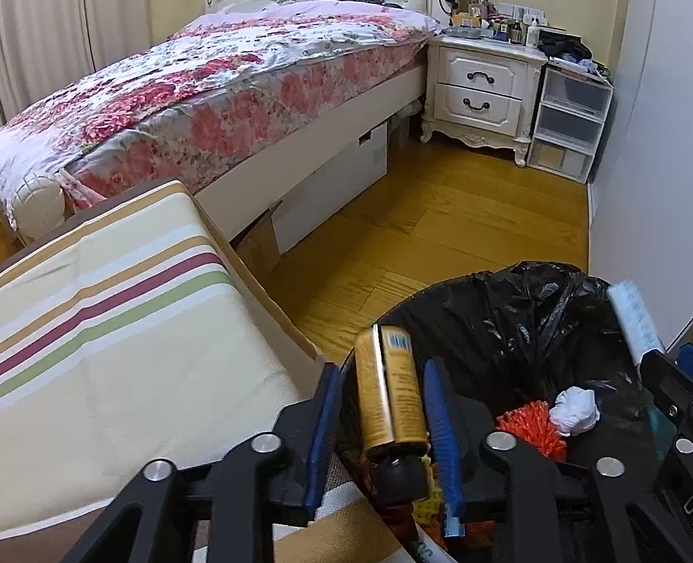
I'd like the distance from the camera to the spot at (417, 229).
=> 1.23 m
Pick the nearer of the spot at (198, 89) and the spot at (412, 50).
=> The spot at (198, 89)
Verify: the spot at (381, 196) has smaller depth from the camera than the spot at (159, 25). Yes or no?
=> Yes
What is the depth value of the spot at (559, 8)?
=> 1.22 m
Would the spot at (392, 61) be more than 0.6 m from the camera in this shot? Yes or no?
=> Yes
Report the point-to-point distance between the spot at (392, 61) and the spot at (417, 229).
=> 0.66 m
